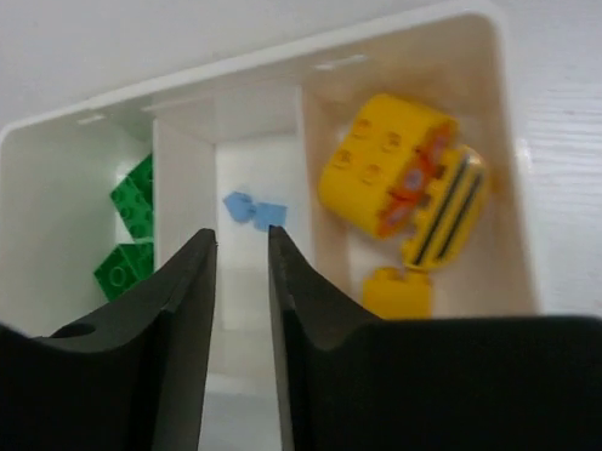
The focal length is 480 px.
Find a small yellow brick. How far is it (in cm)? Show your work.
Location: (396, 292)
Opposite edges: (362, 293), (431, 293)
Span in the image = 431 − 362 = 69 px
True span ≈ 3.1 cm
Distance from the camera = focal length × true span ÷ span in the image = 480 × 3.1 ÷ 69 = 21.6 cm
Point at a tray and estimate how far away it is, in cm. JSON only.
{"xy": [270, 90], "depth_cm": 23.6}
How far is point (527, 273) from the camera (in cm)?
15.8
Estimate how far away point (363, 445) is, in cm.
4.4
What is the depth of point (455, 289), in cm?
24.6
